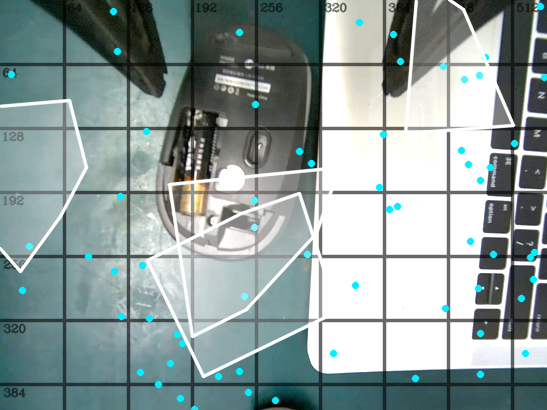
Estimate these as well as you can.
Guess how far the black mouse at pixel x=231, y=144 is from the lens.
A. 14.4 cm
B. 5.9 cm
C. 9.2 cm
C

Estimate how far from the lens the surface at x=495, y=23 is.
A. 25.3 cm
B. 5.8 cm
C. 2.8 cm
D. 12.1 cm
D

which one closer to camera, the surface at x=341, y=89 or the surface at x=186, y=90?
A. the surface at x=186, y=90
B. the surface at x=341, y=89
A

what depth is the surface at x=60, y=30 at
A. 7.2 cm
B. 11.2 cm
B

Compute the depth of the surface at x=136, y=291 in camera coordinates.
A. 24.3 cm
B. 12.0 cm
B

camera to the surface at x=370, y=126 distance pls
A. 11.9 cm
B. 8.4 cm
A

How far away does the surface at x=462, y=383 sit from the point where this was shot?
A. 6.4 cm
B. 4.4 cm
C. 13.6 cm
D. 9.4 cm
C

